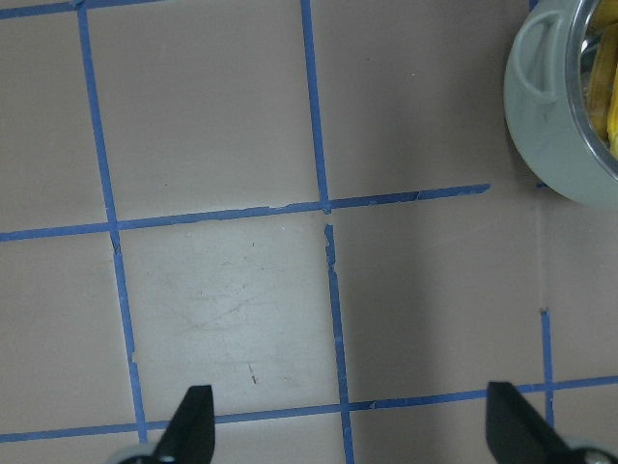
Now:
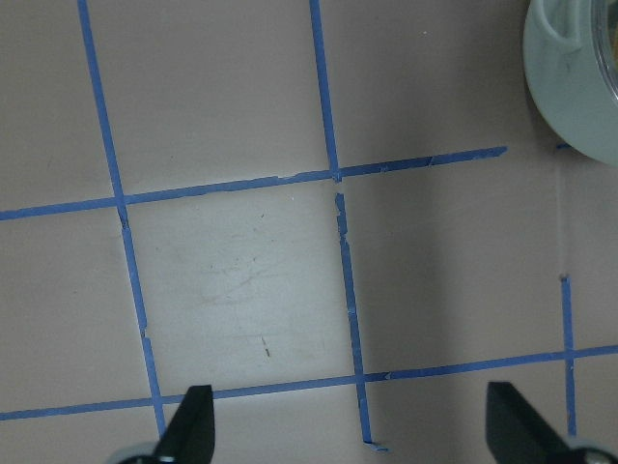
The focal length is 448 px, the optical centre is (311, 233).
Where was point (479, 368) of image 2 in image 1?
[462, 399]
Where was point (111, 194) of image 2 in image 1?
[104, 219]
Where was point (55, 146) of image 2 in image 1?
[51, 171]
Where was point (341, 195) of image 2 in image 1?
[330, 226]
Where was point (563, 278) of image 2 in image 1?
[543, 312]
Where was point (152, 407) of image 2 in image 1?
[136, 433]
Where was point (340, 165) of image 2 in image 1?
[330, 197]
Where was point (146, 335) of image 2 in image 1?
[133, 360]
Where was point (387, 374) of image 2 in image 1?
[372, 403]
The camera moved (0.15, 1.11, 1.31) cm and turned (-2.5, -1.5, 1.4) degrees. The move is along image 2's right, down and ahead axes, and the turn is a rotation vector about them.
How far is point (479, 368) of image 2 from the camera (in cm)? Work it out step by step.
Same point in image 1: (462, 399)
Lens distortion: small
Without the rotation = (462, 399) rotated by (2.5, 1.5, -1.4) degrees = (477, 375)
Parallax in y = 375 - 368 = 7 px, too small to triangulate
Depth ~ 51.1 cm
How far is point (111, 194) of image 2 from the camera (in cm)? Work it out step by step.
Same point in image 1: (104, 219)
Lens distortion: small
Without the rotation = (104, 219) rotated by (2.5, 1.5, -1.4) degrees = (117, 205)
Parallax in y = 205 - 194 = 11 px
Pixels from centre = 205 - 233 = -28 px
Depth = (focal length * move down - pixels from centre * move ahead) / parallax = (448 * 1.11 - (-28) * 1.31) / 11 = (497.28 - (-36.68)) / 11 = 533.96 / 11 = 48.5 cm
